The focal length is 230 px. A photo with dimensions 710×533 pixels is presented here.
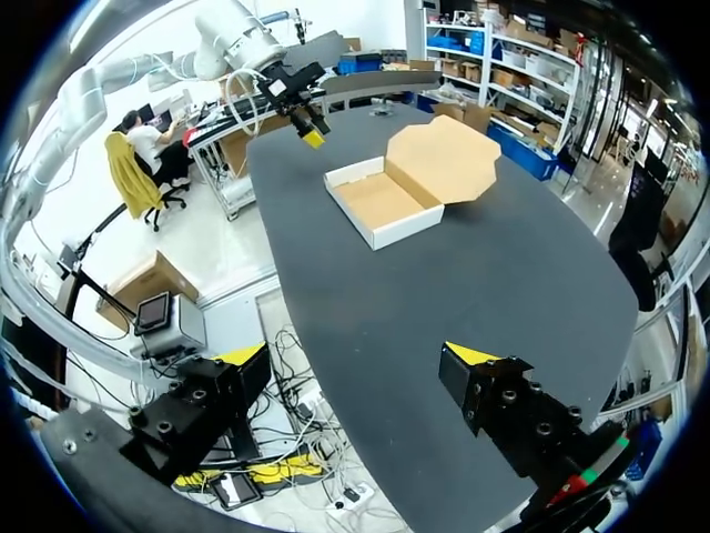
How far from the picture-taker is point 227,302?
3.612ft

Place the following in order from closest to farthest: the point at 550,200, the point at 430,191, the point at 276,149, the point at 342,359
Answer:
the point at 342,359, the point at 430,191, the point at 550,200, the point at 276,149

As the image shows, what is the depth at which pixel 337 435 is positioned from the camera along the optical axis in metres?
0.779

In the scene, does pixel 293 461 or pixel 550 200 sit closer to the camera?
pixel 550 200

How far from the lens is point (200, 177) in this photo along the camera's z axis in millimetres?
2185

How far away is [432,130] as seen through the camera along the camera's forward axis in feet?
1.430

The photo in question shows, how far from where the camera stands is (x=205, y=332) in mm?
989

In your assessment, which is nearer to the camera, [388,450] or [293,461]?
[388,450]

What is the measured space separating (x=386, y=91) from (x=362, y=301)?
92.63 inches

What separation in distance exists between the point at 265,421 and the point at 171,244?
1.696m

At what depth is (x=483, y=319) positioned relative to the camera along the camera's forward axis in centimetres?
28.9

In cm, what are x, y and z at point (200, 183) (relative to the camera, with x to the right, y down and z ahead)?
(-176.8, -93.5, 208.1)

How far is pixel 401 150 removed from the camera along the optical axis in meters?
0.462

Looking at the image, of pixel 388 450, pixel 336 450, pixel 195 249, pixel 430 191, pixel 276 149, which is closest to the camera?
pixel 388 450

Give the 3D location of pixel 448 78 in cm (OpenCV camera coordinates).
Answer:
(141.5, -291.7, 253.3)

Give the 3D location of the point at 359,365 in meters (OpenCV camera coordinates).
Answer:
(0.003, 0.121, 0.270)

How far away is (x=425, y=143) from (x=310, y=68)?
0.280 meters

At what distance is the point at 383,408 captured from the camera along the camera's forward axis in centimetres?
23.7

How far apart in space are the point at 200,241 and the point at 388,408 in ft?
6.058

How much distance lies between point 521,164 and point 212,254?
9.548 ft

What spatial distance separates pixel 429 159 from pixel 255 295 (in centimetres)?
107.8

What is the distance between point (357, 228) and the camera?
389mm

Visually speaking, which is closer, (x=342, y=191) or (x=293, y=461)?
(x=342, y=191)
